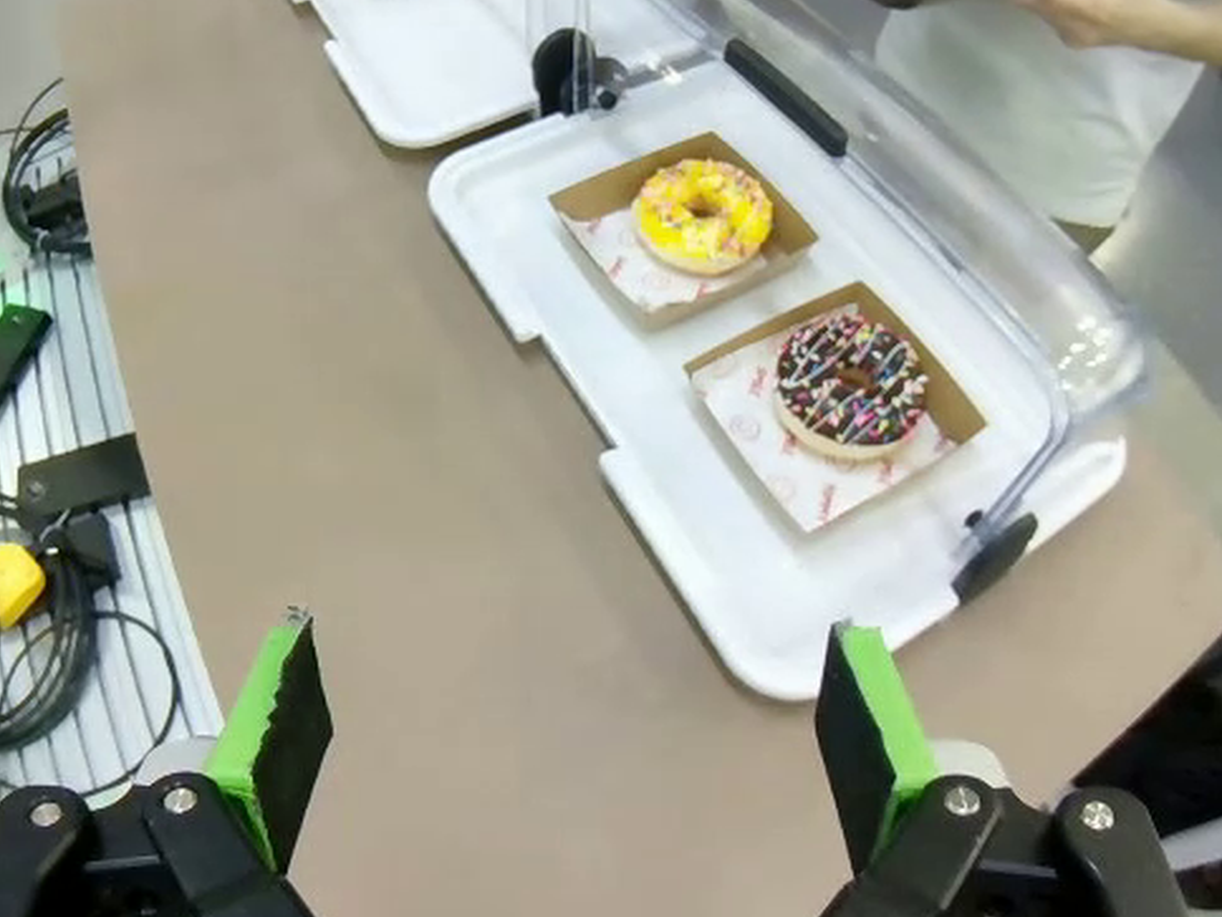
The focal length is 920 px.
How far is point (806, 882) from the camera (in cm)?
40.3
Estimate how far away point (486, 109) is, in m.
0.704
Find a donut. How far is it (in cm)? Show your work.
Position in the image: (703, 213)
Endpoints: (634, 217), (771, 217)
Apparent size = 771 - 634 = 137 px
Real size ≈ 9.3 cm
Distance = focal length × real size / apparent size = 920 × 9.3 / 137 = 62.5 cm
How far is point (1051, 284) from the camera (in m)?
0.365
